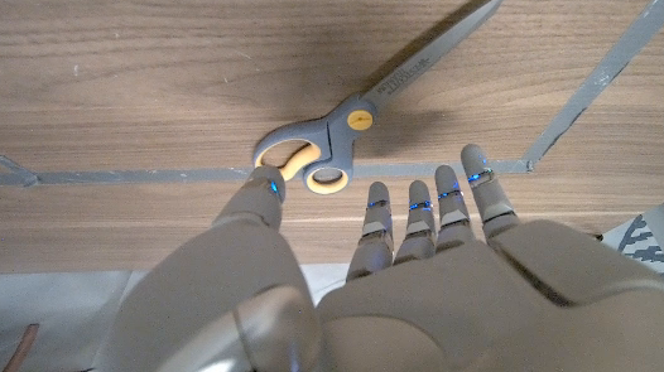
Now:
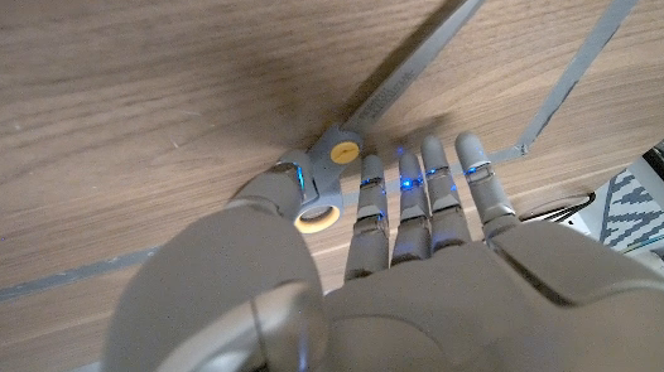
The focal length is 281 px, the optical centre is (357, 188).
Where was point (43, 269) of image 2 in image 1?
[100, 163]
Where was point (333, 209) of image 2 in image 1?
[343, 176]
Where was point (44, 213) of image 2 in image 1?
[114, 113]
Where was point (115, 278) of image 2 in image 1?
[150, 189]
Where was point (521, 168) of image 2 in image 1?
[526, 186]
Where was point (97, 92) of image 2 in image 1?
[179, 21]
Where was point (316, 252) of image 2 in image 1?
[322, 218]
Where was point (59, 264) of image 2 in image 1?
[113, 162]
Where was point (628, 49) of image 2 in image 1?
[637, 88]
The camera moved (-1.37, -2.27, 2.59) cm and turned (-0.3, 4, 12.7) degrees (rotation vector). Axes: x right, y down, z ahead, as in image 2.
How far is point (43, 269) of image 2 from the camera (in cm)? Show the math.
In image 1: (100, 163)
Lens distortion: small, but non-square pixels can throw off triangulation
Depth by eye ~ 19.6 cm
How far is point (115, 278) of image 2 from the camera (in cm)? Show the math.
In image 1: (150, 189)
Lens distortion: small, but non-square pixels can throw off triangulation
Depth by eye ~ 23.5 cm
